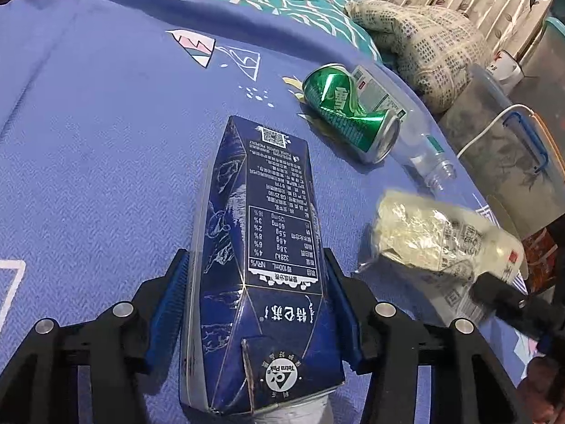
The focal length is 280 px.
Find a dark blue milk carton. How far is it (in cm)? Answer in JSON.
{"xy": [258, 330], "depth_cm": 7.6}
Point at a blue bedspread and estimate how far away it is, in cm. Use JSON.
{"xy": [60, 120], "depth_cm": 14.4}
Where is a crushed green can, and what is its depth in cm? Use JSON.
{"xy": [330, 89], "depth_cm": 24.5}
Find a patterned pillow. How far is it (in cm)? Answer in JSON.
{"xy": [434, 41], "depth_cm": 55.9}
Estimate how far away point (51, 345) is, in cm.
5.3
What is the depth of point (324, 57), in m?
0.41
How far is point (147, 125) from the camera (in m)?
0.17
